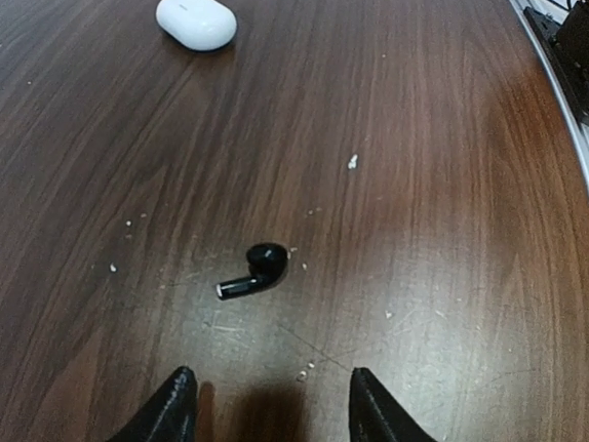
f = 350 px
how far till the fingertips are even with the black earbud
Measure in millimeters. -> 52 mm
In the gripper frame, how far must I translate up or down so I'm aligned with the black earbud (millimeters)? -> up 12 mm
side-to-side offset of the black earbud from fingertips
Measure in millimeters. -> left 3 mm
